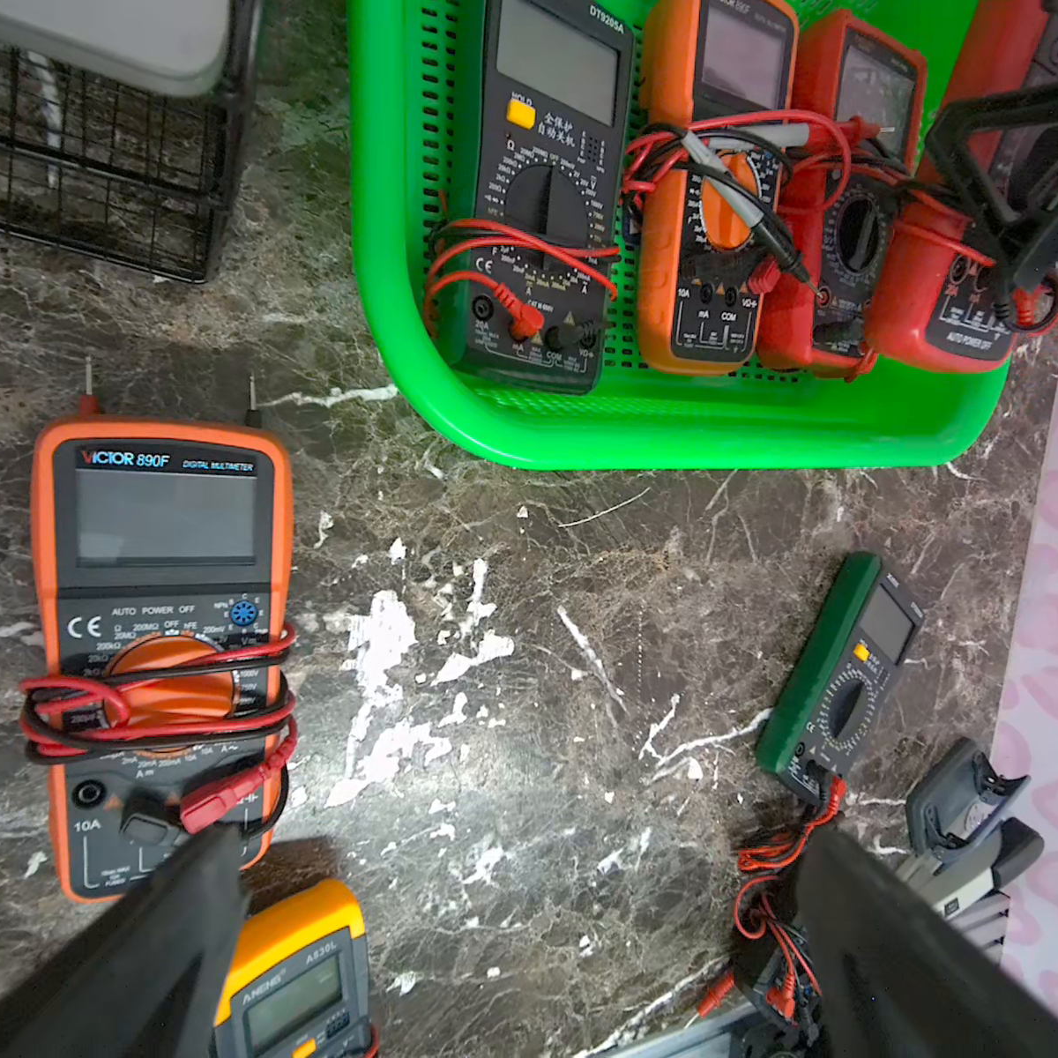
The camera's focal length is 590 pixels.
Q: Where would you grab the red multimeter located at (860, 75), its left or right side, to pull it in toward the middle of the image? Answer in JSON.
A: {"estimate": "left"}
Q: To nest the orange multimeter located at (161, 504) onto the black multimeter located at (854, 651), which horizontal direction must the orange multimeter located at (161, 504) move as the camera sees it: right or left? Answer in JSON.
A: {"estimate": "right"}
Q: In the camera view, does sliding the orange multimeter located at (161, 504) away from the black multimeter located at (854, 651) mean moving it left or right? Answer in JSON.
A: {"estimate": "left"}
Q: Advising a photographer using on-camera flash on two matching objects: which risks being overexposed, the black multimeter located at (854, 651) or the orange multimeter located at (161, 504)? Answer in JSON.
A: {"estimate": "the orange multimeter"}
